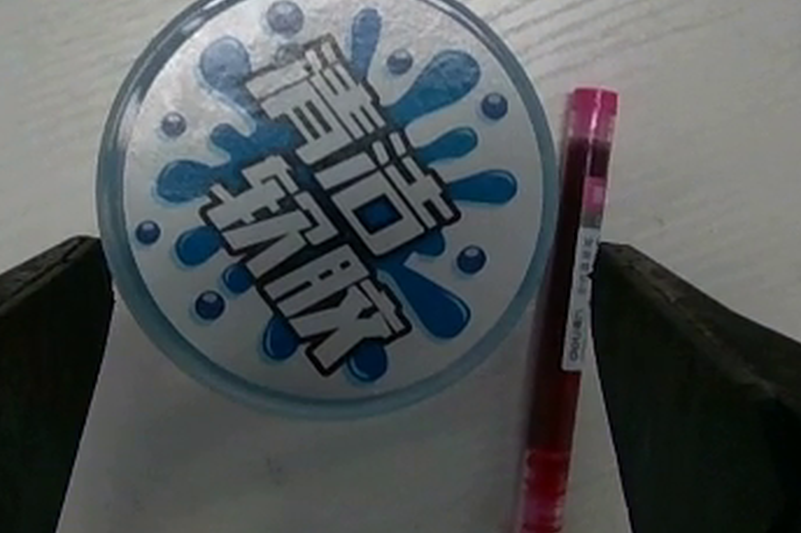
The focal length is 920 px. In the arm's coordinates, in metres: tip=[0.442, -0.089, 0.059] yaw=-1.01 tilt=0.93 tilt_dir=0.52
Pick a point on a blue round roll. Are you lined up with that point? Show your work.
Blue round roll: pixel (322, 185)
Going straight down, the gripper lands at: (345, 262)
Error right in the picture ≈ -0.004 m
Error up in the picture ≈ 0.013 m
Picture right, in the arm's axes = (cos(yaw), sin(yaw)) = (cos(-1.01), sin(-1.01)) = (0.532, -0.847)
Picture up, in the arm's axes = (-sin(yaw), cos(yaw)) = (0.847, 0.532)
Move = error right × picture right + error up × picture up = -0.004 × (0.532, -0.847) + 0.013 × (0.847, 0.532) = (0.009, 0.010) m
Goal = tip + move = (0.442, -0.089) + (0.009, 0.010) = (0.451, -0.079) m
Distance to move = √(0.009² + 0.010²) = 0.013 m
Lined up (within 0.02 m)? 0.013 < 0.02, so yes
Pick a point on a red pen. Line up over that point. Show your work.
Red pen: pixel (553, 350)
Going straight down, the gripper lands at: (345, 262)
Error right in the picture ≈ 0.044 m
Error up in the picture ≈ -0.020 m
Picture right, in the arm's axes = (cos(yaw), sin(yaw)) = (cos(-1.01), sin(-1.01)) = (0.532, -0.847)
Picture up, in the arm's axes = (-sin(yaw), cos(yaw)) = (0.847, 0.532)
Move = error right × picture right + error up × picture up = 0.044 × (0.532, -0.847) + (-0.020) × (0.847, 0.532) = (0.006, -0.048) m
Goal = tip + move = (0.442, -0.089) + (0.006, -0.048) = (0.448, -0.137) m
Distance to move = √(0.006² + (-0.048)²) = 0.048 m
Lined up to begin with (within 0.02 m)? 0.048 ≥ 0.02, so no
